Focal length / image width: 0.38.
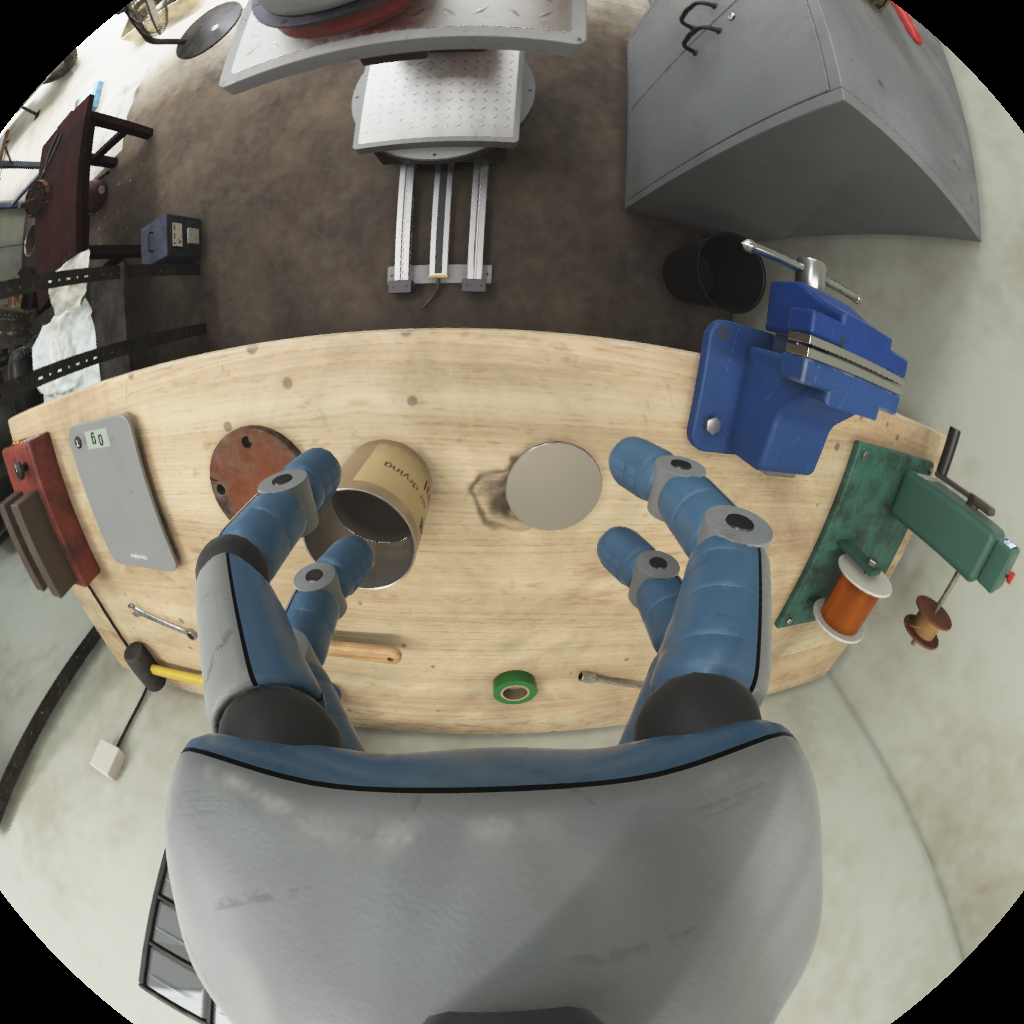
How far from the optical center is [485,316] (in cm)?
106.7

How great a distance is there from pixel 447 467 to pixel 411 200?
101.6 cm

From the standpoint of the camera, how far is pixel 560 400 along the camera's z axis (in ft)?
1.06

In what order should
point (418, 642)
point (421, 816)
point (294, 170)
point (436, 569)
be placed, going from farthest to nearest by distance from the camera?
point (294, 170)
point (418, 642)
point (436, 569)
point (421, 816)

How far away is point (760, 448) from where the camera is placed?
0.934ft

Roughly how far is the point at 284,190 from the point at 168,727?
1501 millimetres

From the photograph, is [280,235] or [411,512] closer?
[411,512]

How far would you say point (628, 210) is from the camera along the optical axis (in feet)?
2.94

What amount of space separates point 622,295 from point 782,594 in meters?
0.99

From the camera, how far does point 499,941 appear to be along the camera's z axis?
0.58 inches

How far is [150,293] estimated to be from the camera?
0.83 metres

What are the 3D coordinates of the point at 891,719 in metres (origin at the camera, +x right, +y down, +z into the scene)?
(0.809, 0.442, 0.439)

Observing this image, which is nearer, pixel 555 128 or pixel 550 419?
pixel 550 419

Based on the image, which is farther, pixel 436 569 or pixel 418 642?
pixel 418 642

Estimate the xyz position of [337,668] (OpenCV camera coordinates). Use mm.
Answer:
(-254, 227, 487)

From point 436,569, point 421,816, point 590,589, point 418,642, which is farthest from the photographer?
point 418,642

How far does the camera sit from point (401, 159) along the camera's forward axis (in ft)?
2.10

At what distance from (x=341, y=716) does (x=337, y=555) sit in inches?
2.51

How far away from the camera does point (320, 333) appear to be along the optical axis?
1.04 meters

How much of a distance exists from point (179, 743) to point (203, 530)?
1.647 ft

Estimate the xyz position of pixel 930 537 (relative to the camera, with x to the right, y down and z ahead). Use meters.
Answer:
(0.595, 0.036, 0.310)

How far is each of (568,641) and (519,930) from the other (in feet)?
1.60

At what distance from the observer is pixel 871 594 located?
331 mm
